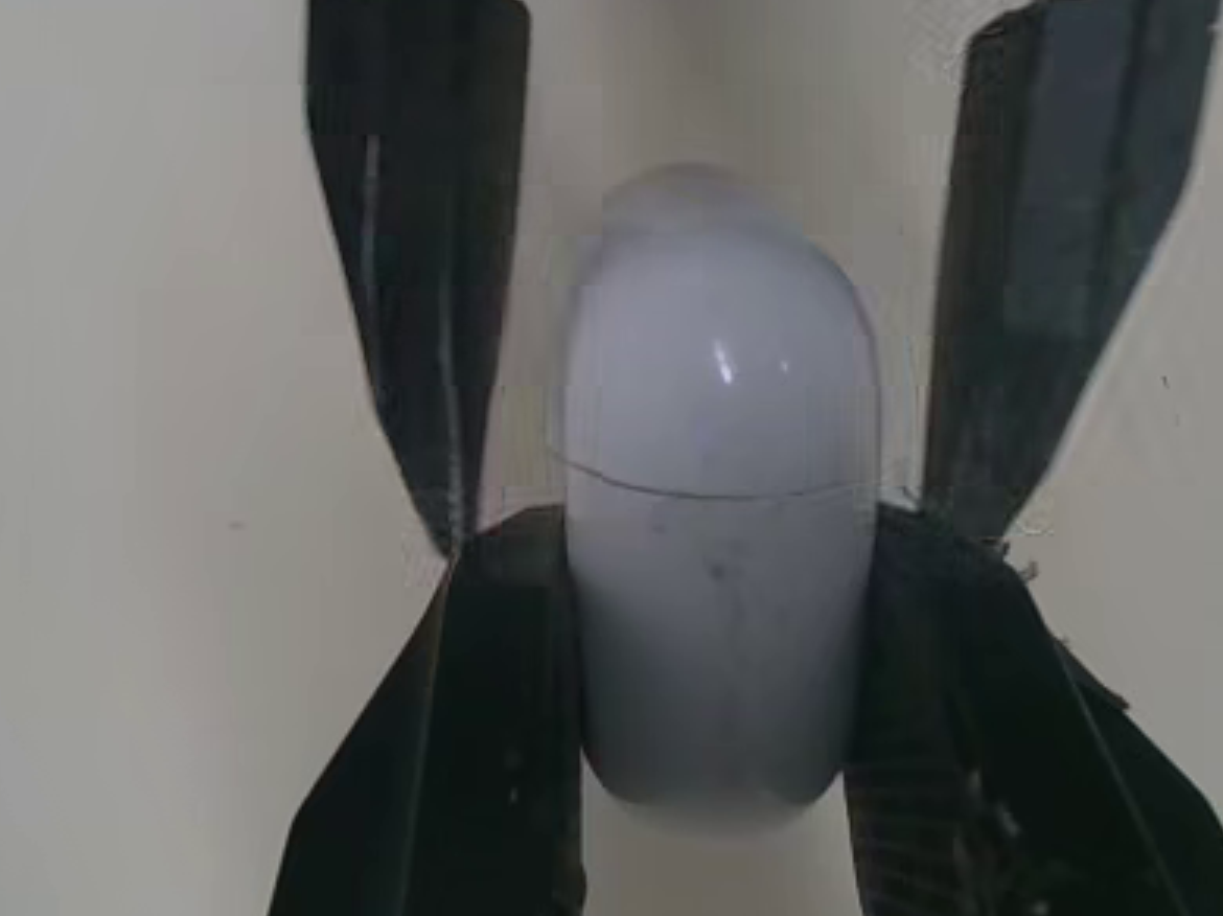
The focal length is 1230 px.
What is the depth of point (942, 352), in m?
0.101
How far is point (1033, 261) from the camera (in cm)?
9.2
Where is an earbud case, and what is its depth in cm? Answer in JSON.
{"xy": [719, 440], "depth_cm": 7.3}
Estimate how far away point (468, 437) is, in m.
0.104
